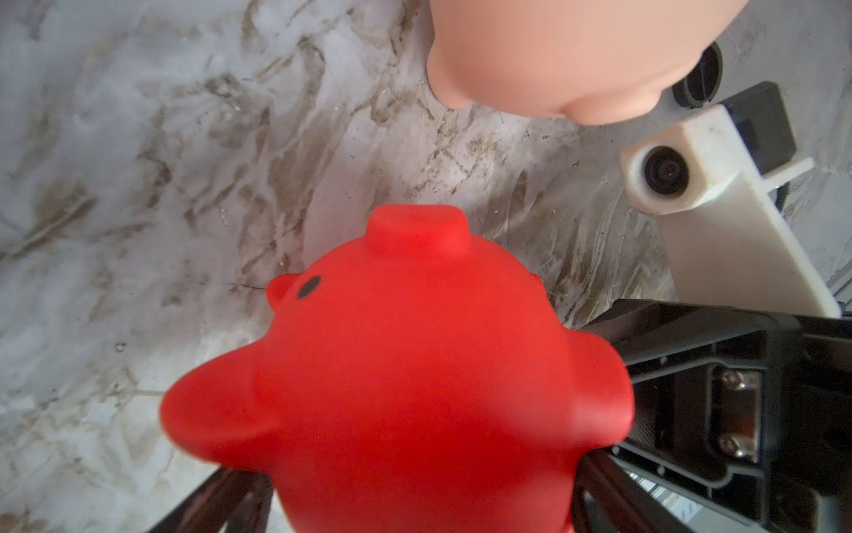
(1) Move the jaws to point at the peach-pink piggy bank: how far each way, in centimeters? No need to be exact. Just the number. Use signs: + is left and up.
Solution: -4, 10
(2) How much distance separates the camera from the peach-pink piggy bank, in centimeters? No need to be exact. Just the number.
Solution: 8
